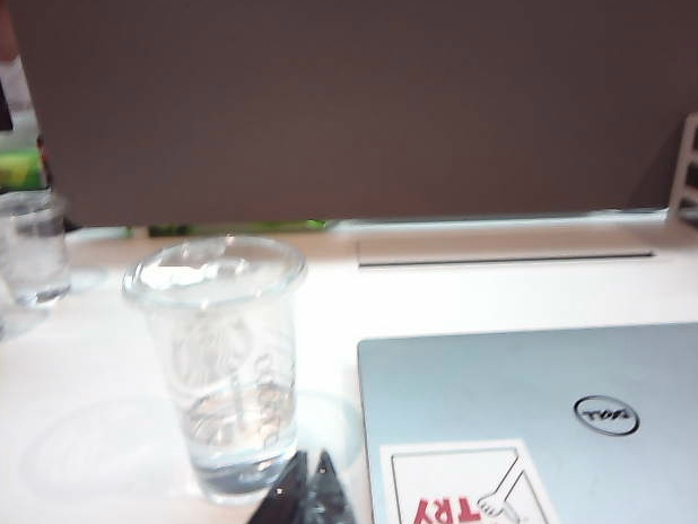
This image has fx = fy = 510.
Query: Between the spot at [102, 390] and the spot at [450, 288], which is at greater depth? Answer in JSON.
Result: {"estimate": "spot at [450, 288]"}
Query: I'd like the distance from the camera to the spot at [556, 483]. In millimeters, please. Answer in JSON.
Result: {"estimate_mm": 288}
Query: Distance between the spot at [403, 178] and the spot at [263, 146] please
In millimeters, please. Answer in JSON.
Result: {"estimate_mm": 199}
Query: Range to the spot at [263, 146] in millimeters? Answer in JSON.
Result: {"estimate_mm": 705}
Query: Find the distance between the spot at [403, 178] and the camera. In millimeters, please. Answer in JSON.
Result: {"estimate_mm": 723}
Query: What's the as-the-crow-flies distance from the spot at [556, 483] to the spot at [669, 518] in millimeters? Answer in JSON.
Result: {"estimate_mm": 57}
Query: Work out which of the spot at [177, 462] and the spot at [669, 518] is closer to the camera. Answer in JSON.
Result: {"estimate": "spot at [669, 518]"}
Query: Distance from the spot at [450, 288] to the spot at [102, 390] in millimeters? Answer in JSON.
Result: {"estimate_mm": 354}
